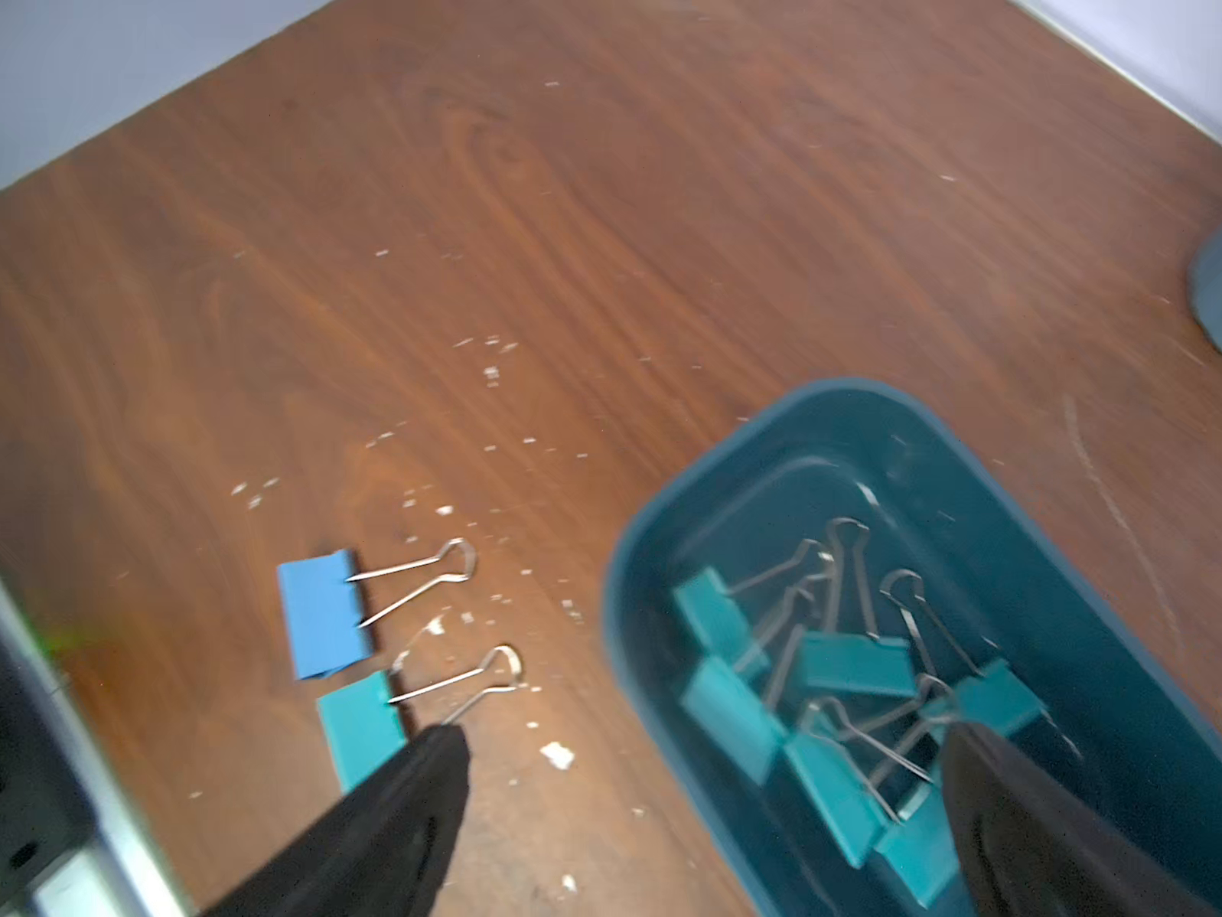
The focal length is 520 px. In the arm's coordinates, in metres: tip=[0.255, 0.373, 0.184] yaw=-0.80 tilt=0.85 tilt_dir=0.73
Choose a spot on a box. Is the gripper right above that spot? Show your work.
Box: at (1119, 637)
Where the gripper would land: (671, 715)
Gap right in the image ≈ 0.169 m
Gap up in the image ≈ 0.029 m
Image right, in the arm's axes = (cos(yaw), sin(yaw)) = (cos(-0.80), sin(-0.80)) = (0.697, -0.717)
Image up, in the arm's axes = (-sin(yaw), cos(yaw)) = (0.717, 0.697)
Move = gap right × image right + gap up × image up = 0.169 × (0.697, -0.717) + 0.029 × (0.717, 0.697) = (0.139, -0.101) m
New position = tip + move = (0.255, 0.373) + (0.139, -0.101) = (0.394, 0.272) m
Length of the move = √(0.139² + (-0.101)²) = 0.172 m
Lined up (within 0.02 m)? 0.172 ≥ 0.02, so no
